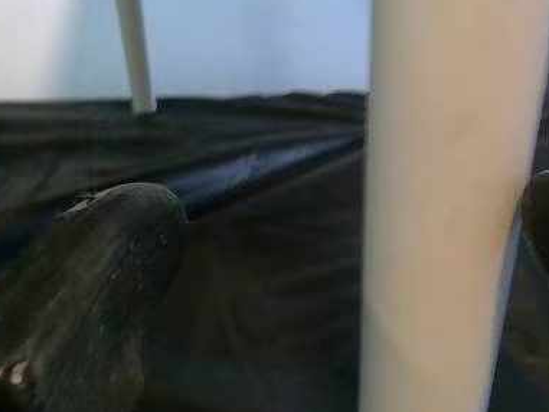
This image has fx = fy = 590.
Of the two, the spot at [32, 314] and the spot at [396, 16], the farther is the spot at [396, 16].
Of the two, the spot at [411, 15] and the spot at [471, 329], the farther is the spot at [471, 329].
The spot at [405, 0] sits 91 mm from the camera.
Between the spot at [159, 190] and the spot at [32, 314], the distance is 33 mm.
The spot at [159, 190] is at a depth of 94 mm.
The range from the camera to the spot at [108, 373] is 75 mm.
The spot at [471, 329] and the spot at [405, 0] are 63 mm apart.
